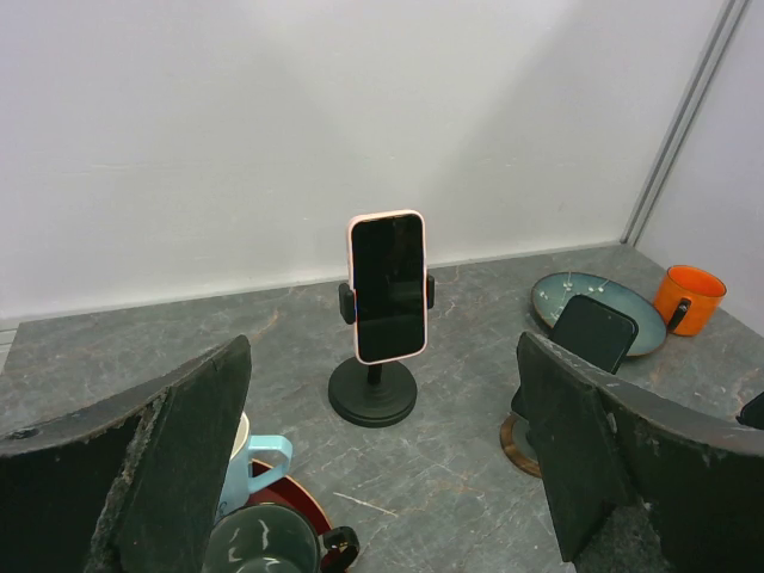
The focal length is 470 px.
<question>i want the black phone seen at (386, 241) where the stand seen at (373, 396) is. how far left/right, up/down and forward/back in camera terms?
(1) 17 mm to the left, 174 mm down and 135 mm forward
(2) 17 mm to the left, 174 mm up and 135 mm forward</question>
<answer>1</answer>
<question>Based on the photo, is the black phone too wide to grip with fingers that open to 50 mm?
(1) Yes
(2) No</question>
<answer>1</answer>
